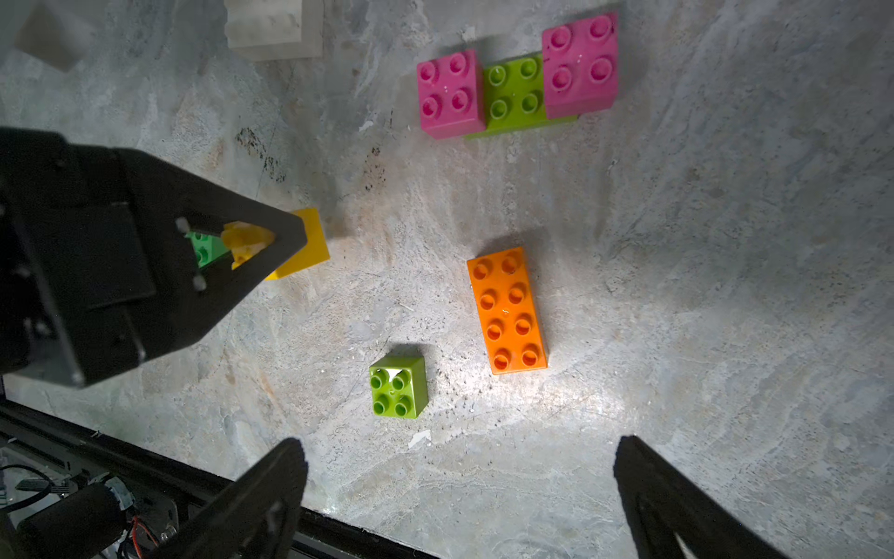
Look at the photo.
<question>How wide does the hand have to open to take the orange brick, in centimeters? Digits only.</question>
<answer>3</answer>
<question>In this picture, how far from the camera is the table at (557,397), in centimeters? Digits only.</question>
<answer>19</answer>
